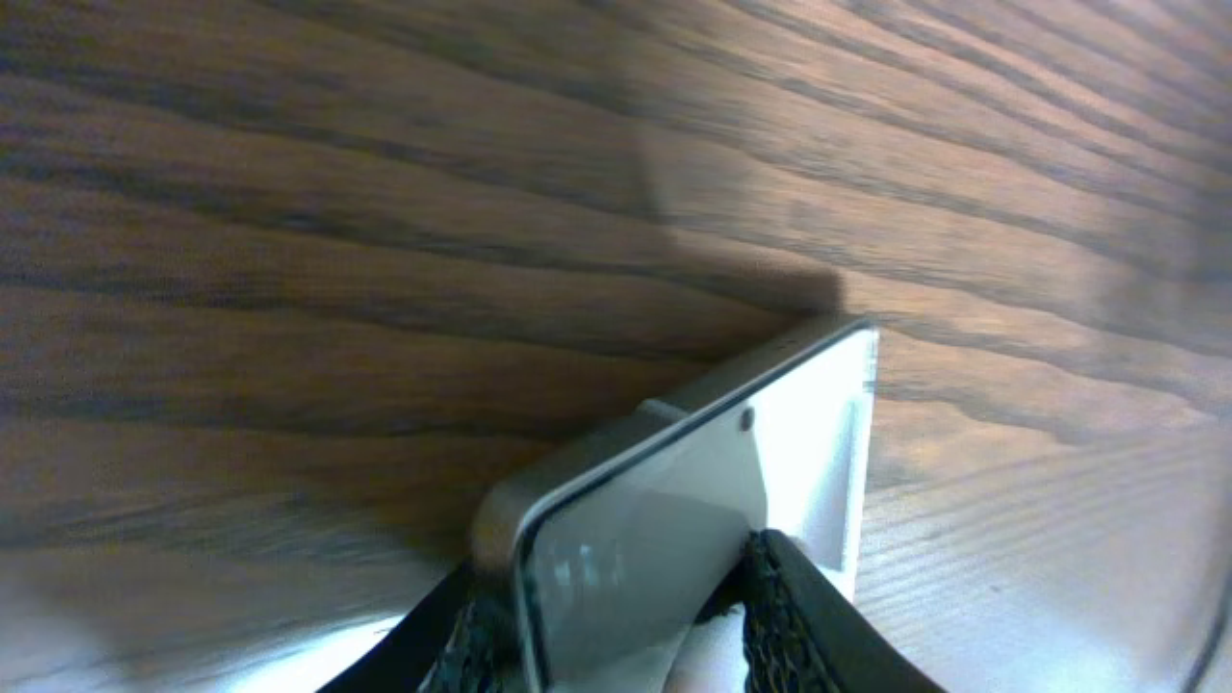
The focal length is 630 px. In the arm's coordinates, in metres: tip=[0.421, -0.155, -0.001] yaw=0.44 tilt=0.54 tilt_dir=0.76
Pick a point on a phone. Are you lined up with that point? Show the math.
Phone: pixel (609, 532)
Where the gripper would land: (614, 568)
Gap right in the image ≈ -0.008 m
Gap up in the image ≈ 0.017 m
Image right, in the arm's axes = (cos(yaw), sin(yaw)) = (cos(0.44), sin(0.44)) = (0.905, 0.426)
Image up, in the arm's axes = (-sin(yaw), cos(yaw)) = (-0.426, 0.905)
Move = gap right × image right + gap up × image up = -0.008 × (0.905, 0.426) + 0.017 × (-0.426, 0.905) = (-0.014, 0.012) m
New position = tip + move = (0.421, -0.155) + (-0.014, 0.012) = (0.407, -0.143) m
Distance to move = √((-0.014)² + 0.012²) = 0.018 m
Lined up (within 0.02 m)? 0.018 < 0.02, so yes
